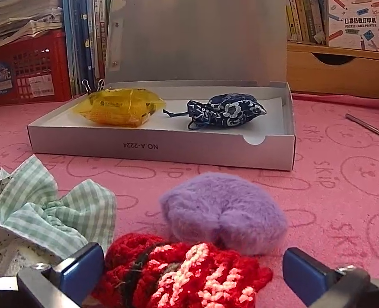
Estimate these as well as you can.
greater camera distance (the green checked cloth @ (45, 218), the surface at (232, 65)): The surface at (232, 65)
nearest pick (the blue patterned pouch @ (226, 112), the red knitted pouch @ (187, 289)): The red knitted pouch
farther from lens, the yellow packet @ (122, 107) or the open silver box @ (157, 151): The yellow packet
